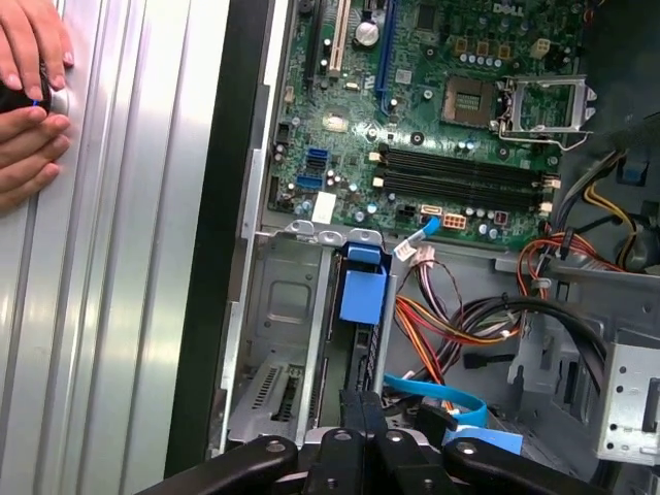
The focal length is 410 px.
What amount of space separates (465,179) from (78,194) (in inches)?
13.63

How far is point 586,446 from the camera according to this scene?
265mm

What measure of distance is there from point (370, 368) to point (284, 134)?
0.695 feet

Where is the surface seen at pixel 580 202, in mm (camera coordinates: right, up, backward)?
(222, 45, -359)

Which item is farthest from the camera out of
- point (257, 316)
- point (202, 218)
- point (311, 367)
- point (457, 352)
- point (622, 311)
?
point (257, 316)

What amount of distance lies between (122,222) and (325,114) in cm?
20.8

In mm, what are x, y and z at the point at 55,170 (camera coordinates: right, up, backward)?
(-249, 75, -366)

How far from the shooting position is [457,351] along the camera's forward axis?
0.31m

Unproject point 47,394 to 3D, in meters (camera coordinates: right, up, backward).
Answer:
(-0.262, -0.131, -0.374)

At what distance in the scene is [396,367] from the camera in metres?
0.37

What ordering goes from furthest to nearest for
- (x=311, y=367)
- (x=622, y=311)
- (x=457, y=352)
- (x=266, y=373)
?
(x=266, y=373) → (x=457, y=352) → (x=622, y=311) → (x=311, y=367)

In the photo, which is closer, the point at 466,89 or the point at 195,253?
the point at 195,253

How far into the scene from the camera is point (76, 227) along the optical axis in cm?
37.1

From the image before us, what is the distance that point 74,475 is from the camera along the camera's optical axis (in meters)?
0.38

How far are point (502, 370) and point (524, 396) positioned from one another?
0.091 feet

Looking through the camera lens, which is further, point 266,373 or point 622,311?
point 266,373

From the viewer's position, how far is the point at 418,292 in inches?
14.18

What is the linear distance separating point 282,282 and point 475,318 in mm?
166

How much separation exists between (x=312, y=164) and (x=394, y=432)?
264 mm

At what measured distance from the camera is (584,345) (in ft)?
0.86

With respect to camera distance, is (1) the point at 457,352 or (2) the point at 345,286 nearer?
(2) the point at 345,286

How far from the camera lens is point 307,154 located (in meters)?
0.34

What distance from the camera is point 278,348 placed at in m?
0.37
